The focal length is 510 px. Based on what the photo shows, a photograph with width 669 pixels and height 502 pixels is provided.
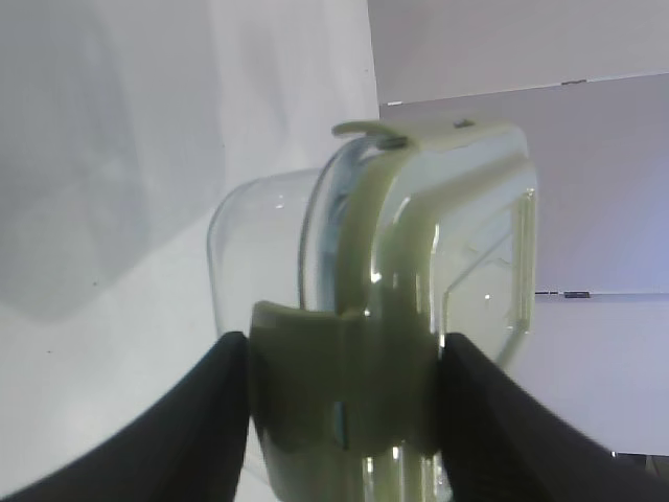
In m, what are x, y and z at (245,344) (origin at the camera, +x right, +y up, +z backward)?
(-0.019, -0.024, -0.110)

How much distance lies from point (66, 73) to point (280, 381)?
11.5cm

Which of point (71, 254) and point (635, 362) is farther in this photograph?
point (635, 362)

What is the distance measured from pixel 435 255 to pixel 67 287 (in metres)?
0.111

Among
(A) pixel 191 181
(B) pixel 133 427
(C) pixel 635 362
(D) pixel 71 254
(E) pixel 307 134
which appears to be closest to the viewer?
(B) pixel 133 427

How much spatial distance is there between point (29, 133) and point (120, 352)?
7.8cm

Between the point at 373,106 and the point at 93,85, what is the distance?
41.6 centimetres

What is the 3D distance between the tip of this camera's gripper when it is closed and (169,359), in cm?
11.0

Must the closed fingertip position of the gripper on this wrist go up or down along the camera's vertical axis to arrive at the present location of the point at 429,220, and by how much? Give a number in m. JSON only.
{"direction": "up", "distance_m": 0.038}

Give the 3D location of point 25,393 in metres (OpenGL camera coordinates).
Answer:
(-0.083, -0.043, -0.139)

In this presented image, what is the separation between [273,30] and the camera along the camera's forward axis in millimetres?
298

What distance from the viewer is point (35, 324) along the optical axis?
5.59 inches

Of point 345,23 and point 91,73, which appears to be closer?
point 91,73

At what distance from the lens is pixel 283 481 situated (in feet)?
0.348

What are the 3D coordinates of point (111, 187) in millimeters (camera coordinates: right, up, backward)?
(-74, 15, -173)

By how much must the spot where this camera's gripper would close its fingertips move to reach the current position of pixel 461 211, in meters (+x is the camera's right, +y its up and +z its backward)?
(0.028, 0.041, -0.004)

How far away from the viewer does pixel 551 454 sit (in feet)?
0.233

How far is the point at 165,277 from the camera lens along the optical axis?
7.95 inches

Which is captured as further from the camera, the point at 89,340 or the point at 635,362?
the point at 635,362

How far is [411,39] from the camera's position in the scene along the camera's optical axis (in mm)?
619

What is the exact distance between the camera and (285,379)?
0.100 metres

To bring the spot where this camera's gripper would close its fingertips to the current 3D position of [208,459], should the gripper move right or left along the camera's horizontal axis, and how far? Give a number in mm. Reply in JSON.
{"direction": "left", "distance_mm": 24}

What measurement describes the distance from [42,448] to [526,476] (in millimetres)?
134

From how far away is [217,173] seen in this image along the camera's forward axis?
0.239 m

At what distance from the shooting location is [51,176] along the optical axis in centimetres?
14.8

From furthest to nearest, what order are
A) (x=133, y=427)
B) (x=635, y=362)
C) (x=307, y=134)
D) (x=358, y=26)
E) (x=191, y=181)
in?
1. (x=635, y=362)
2. (x=358, y=26)
3. (x=307, y=134)
4. (x=191, y=181)
5. (x=133, y=427)

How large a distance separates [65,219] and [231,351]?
82 mm
